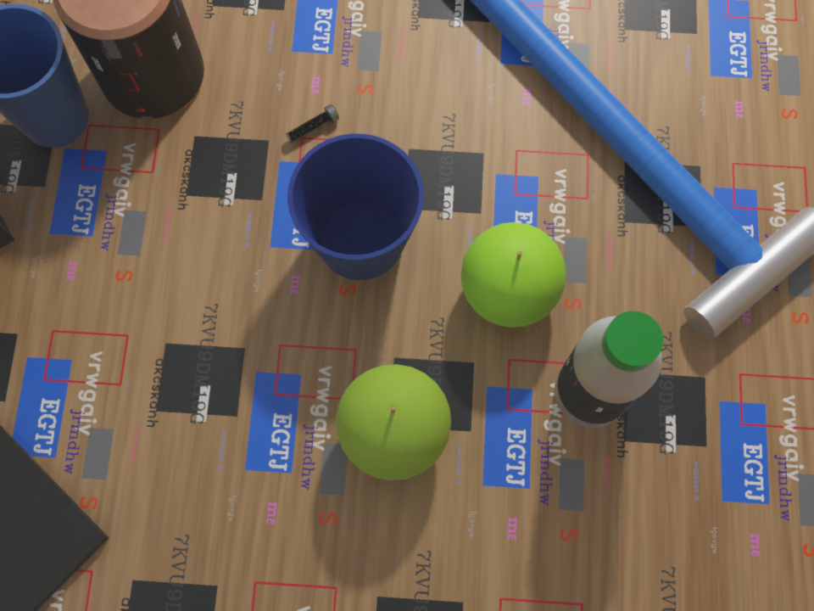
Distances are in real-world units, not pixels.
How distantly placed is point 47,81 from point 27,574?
11.86 inches

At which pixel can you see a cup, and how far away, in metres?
(25, 64), 0.685 metres

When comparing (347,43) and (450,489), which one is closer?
(450,489)

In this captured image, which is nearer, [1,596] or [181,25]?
[1,596]

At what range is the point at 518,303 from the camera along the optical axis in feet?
2.030

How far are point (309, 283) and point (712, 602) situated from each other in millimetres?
324

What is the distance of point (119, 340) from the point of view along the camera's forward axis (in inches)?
26.17

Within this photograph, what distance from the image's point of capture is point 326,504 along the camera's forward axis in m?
0.634

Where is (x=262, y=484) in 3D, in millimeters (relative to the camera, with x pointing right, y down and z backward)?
(-91, 112, -637)

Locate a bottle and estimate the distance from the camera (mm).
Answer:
(610, 369), 546 mm

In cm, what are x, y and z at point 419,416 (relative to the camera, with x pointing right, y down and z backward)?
(0.7, 6.4, -58.7)

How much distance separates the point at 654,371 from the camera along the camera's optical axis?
1.823 feet

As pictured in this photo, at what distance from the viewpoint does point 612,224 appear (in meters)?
0.690

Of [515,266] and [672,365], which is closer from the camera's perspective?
[515,266]

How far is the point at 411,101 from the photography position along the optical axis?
0.717m

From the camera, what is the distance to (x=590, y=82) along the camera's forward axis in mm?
693

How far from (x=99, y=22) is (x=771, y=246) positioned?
1.461 feet

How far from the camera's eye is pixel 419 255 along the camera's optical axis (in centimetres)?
68.3

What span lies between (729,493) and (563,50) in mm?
316
